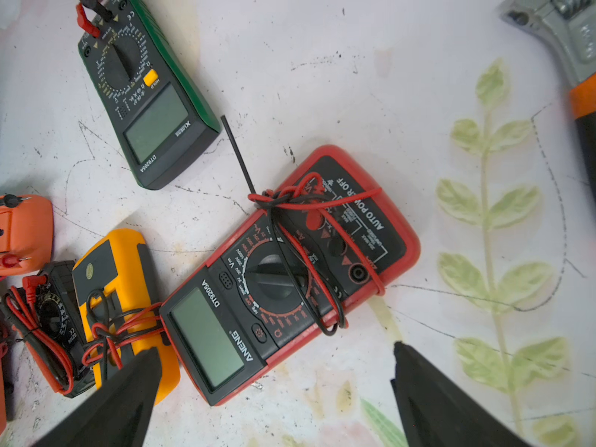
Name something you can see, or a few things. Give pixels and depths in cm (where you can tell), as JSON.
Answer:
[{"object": "wrench", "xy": [576, 58]}, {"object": "red multimeter", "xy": [286, 270], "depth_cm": 15.4}]

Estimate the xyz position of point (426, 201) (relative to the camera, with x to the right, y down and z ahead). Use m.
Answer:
(0.084, -0.014, 0.176)

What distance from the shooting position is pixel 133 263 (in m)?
0.207

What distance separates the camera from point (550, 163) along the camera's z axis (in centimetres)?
16.1

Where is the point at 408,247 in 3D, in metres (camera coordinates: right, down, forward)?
(0.060, 0.012, 0.145)

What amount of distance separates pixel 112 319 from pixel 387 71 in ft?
0.898

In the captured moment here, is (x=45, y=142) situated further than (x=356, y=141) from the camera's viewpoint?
Yes

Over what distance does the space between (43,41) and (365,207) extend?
1.390ft

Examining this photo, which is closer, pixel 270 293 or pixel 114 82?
pixel 270 293

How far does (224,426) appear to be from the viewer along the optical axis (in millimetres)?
211

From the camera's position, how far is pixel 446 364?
173mm

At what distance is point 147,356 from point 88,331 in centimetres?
17.4

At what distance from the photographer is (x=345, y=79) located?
0.618 feet

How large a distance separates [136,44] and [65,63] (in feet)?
0.478

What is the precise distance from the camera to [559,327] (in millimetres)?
160

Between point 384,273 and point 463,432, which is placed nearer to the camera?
point 463,432

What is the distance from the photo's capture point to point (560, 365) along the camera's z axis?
0.160 m

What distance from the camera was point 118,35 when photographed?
0.210m
